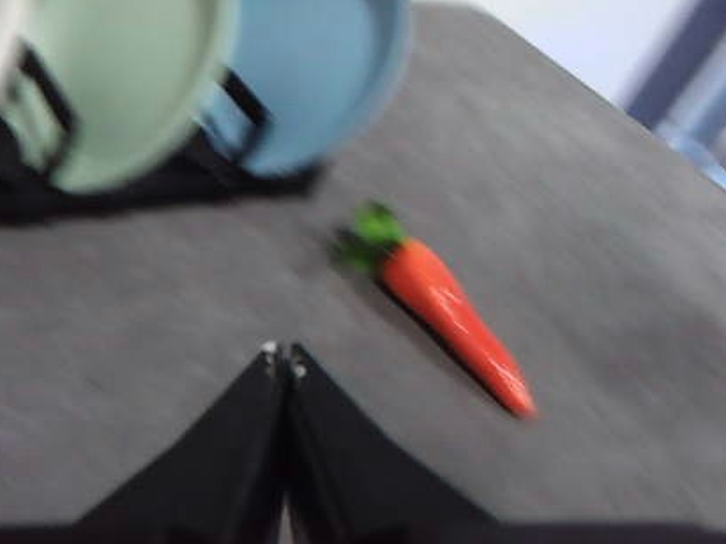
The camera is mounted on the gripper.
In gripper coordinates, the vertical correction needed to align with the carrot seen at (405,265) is 6 inches down.
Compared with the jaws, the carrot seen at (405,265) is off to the right.
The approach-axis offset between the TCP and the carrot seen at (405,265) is 15 inches.
